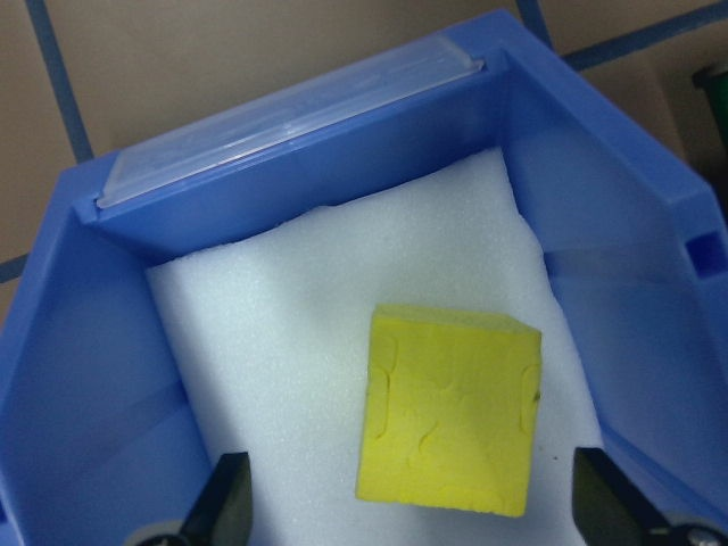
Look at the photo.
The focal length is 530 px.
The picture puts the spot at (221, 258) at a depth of 24.5cm.
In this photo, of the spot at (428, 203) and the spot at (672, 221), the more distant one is the spot at (428, 203).
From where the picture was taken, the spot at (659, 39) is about 25.6cm away.
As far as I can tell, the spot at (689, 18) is 25.5cm from the camera.
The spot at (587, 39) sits 25.8cm from the camera.
